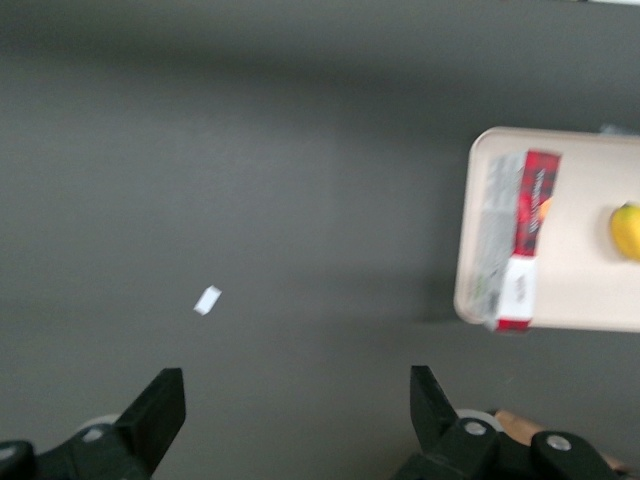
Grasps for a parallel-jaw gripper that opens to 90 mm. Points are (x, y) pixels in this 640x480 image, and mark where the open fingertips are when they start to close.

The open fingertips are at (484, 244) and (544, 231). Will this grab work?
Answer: Yes

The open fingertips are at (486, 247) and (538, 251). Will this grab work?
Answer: Yes

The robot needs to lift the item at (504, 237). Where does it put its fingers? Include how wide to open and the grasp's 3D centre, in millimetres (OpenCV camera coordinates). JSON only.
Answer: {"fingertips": [[478, 266], [540, 267]], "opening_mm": 80, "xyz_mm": [234, 27, 485]}

